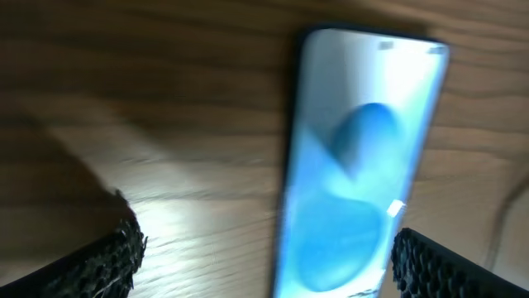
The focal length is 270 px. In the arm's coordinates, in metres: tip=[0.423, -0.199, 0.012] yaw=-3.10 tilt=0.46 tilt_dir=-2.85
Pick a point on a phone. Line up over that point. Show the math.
Phone: at (372, 71)
Where the gripper would land: (242, 214)
Gap right in the image ≈ 0.052 m
Gap up in the image ≈ 0.057 m
Image right, in the arm's axes = (cos(yaw), sin(yaw)) = (cos(-3.10), sin(-3.10)) = (-0.999, -0.042)
Image up, in the arm's axes = (-sin(yaw), cos(yaw)) = (0.042, -0.999)
Move = gap right * image right + gap up * image up = 0.052 * (-0.999, -0.042) + 0.057 * (0.042, -0.999) = (-0.050, -0.059) m
Target = tip + move = (0.423, -0.199) + (-0.050, -0.059) = (0.373, -0.258) m
Length of the move = sqrt((-0.050)^2 + (-0.059)^2) = 0.077 m
Lined up already (within 0.02 m)? 0.077 >= 0.02, so no
